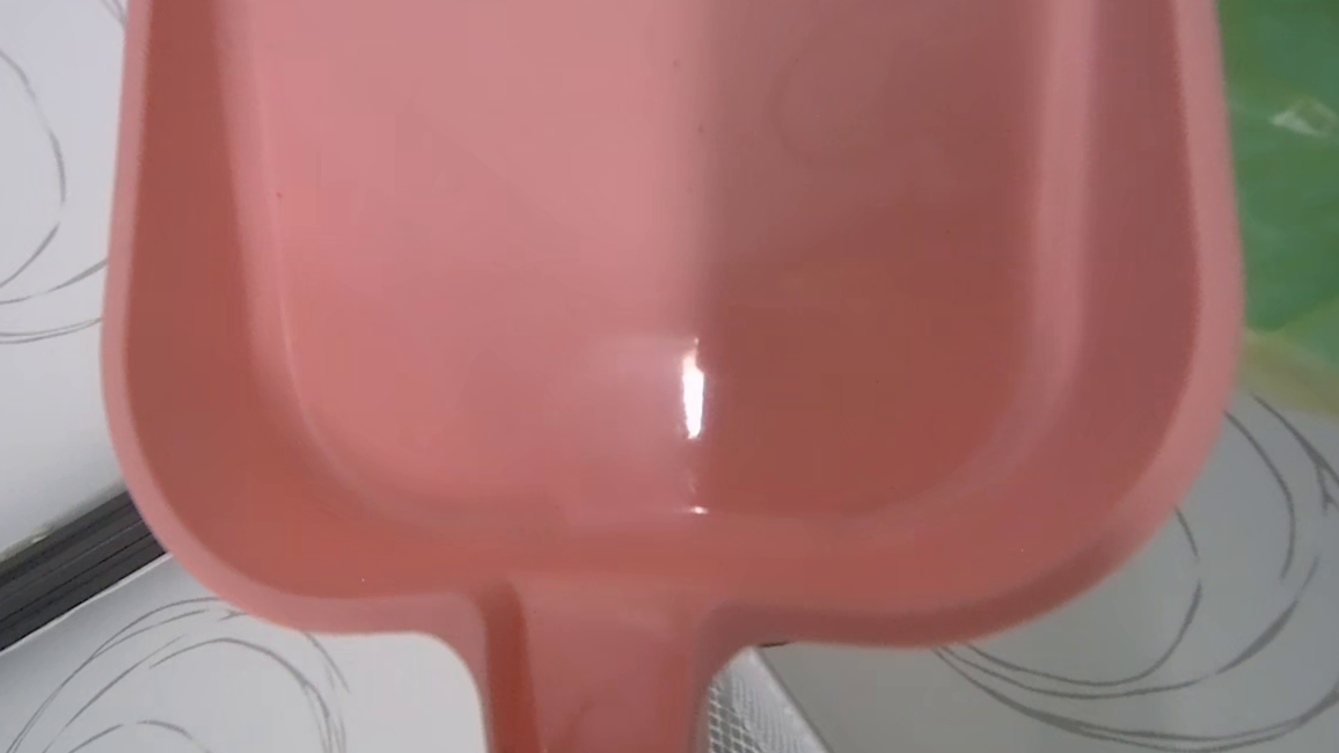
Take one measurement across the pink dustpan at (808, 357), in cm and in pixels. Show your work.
Actual size: about 13.5 cm
Endpoints: (112, 421), (1239, 319)
Apparent size = sqrt((1239 - 112)^2 + (421 - 319)^2) = 1132 px
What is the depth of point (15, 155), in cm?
34.2
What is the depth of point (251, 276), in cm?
12.5
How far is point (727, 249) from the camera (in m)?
0.11
